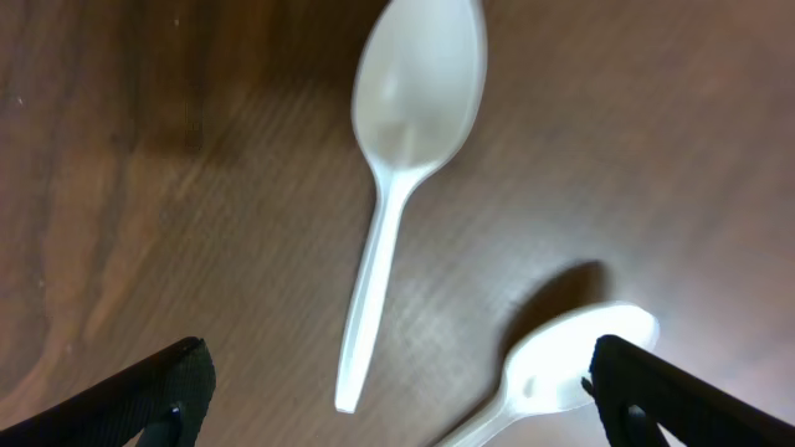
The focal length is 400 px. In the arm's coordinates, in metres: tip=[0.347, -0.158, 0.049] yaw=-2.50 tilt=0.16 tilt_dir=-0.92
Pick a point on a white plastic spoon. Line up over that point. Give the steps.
White plastic spoon: pixel (548, 361)
Spot straight below the gripper: (394, 271)
Offset right in the picture ~ 0.060 m
Offset up in the picture ~ -0.035 m
Picture right, in the arm's axes = (cos(yaw), sin(yaw)) = (cos(-2.50), sin(-2.50)) = (-0.801, -0.598)
Picture up, in the arm's axes = (-sin(yaw), cos(yaw)) = (0.598, -0.801)
Move = offset right * picture right + offset up * picture up = 0.060 * (-0.801, -0.598) + (-0.035) * (0.598, -0.801) = (-0.069, -0.008) m
New position = tip + move = (0.347, -0.158) + (-0.069, -0.008) = (0.278, -0.166) m
Length of the move = sqrt((-0.069)**2 + (-0.008)**2) = 0.069 m
Lined up to begin with (within 0.02 m)? 0.069 >= 0.02, so no
